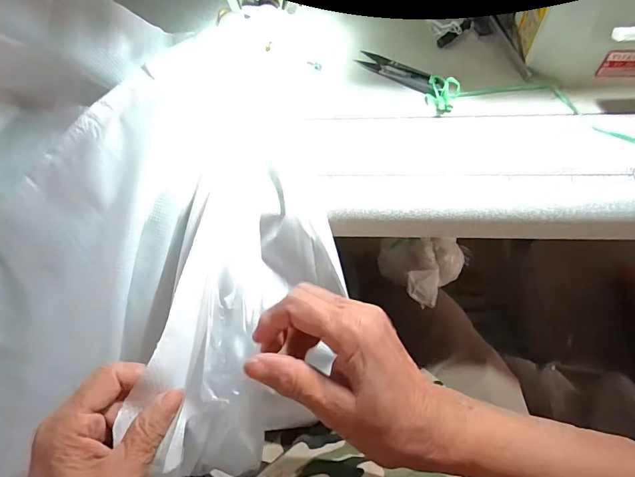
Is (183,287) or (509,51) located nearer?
(183,287)

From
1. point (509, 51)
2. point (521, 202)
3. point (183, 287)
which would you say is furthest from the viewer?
point (509, 51)

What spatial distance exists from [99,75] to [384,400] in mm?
375

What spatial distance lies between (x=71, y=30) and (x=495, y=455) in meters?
0.46

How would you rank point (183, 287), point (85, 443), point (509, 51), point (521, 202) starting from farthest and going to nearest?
point (509, 51) > point (521, 202) > point (183, 287) > point (85, 443)

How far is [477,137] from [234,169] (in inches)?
8.52

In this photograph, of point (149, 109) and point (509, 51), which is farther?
point (509, 51)

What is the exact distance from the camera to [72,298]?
1.163 ft

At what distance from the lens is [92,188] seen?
350 millimetres

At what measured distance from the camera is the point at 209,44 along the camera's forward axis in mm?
388

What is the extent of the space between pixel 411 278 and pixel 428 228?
0.16 meters

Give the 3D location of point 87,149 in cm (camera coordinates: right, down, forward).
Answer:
(-19.4, -7.5, 34.9)

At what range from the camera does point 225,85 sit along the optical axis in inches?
14.81

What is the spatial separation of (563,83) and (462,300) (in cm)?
57.7

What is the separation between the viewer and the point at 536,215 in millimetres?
341

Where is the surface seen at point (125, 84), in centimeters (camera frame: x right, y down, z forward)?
(-16.3, -13.1, 35.2)

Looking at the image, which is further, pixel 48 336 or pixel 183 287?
pixel 48 336

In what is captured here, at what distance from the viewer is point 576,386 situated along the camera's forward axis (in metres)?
0.78

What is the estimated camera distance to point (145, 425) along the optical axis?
9.60 inches

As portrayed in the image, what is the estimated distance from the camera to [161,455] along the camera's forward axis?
0.26m

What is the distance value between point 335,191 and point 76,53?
266 mm

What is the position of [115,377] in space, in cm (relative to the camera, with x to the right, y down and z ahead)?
(-12.0, 8.3, 24.6)

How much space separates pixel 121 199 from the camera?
345 millimetres
